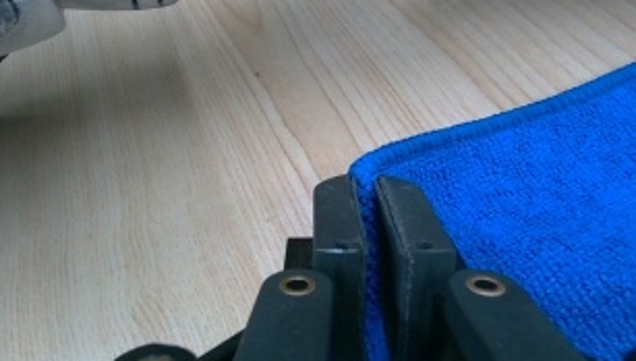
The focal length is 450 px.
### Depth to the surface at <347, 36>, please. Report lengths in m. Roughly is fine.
0.18 m.

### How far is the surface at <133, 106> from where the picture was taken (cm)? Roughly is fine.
18 cm.

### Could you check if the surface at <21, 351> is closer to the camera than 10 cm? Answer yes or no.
No.

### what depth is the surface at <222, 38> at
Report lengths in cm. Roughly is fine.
19 cm.

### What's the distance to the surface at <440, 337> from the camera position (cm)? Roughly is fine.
7 cm.

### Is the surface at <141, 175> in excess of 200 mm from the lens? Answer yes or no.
No.

